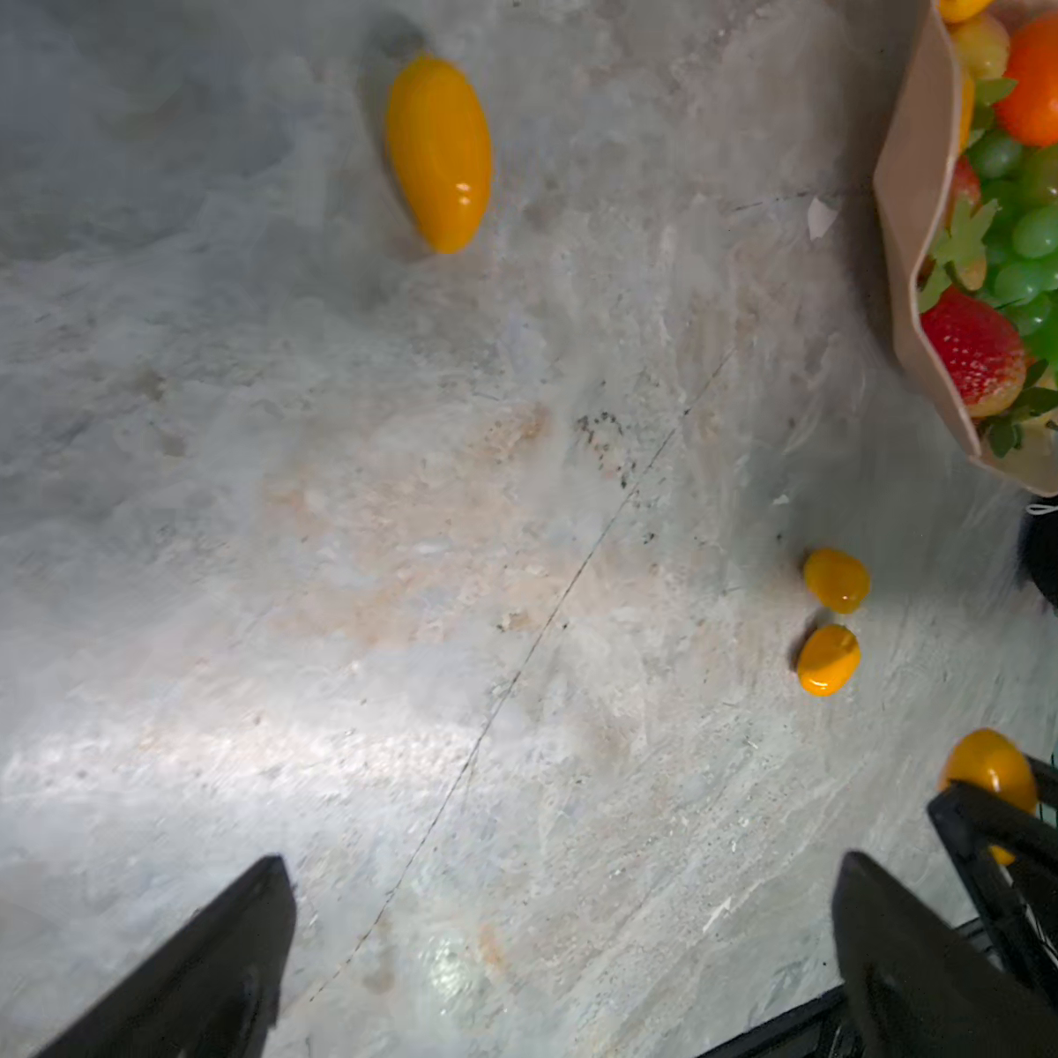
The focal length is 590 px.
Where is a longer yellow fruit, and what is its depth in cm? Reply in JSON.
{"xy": [433, 122], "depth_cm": 13.9}
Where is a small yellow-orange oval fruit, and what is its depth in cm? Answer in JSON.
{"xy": [827, 663], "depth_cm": 29.0}
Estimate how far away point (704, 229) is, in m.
0.217
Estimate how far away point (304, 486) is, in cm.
15.9
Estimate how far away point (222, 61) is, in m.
0.132
